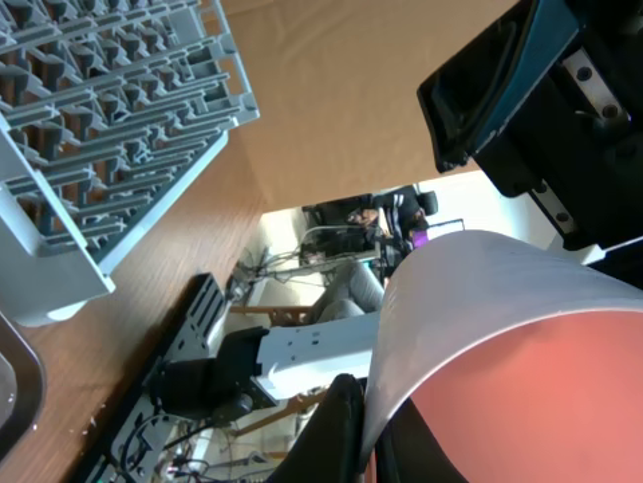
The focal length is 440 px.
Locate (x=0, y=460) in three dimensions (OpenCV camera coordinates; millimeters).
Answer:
(-245, 168, 356)

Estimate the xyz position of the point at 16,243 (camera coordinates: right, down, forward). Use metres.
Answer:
(-0.233, 0.001, 0.354)

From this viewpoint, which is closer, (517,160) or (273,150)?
(517,160)

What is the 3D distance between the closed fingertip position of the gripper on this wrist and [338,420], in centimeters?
2.3

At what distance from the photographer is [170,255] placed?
63.5cm

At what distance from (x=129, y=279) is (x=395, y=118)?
1.889 feet

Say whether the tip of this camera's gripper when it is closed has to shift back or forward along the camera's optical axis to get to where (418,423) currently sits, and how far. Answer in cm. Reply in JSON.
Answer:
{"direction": "back", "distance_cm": 2.3}

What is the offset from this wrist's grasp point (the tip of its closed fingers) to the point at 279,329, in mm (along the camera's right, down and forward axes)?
(-53, 62, 388)

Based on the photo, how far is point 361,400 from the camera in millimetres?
85

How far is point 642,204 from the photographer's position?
0.18 m

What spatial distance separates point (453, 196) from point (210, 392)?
10.780ft

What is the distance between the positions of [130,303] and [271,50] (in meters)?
0.55

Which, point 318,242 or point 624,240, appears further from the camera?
point 318,242

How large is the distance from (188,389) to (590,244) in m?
0.43

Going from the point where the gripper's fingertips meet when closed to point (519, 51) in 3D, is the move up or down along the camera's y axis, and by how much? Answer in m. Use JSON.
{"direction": "up", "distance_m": 0.095}

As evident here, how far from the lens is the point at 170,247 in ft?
2.09

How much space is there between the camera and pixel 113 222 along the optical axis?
0.50 meters

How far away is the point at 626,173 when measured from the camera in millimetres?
175

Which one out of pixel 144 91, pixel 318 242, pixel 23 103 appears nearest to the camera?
pixel 23 103

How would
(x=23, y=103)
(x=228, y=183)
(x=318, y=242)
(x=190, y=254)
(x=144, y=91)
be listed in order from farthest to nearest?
(x=318, y=242) > (x=228, y=183) > (x=190, y=254) > (x=144, y=91) > (x=23, y=103)

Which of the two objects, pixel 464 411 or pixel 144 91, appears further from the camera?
pixel 144 91

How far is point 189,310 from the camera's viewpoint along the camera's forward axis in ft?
2.04

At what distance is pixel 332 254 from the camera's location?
144.37 inches

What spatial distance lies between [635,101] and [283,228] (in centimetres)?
342.3

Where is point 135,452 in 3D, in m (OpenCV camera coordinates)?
(-0.196, 0.225, 0.480)

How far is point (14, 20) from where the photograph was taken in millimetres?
438

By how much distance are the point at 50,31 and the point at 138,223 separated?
21.2 cm
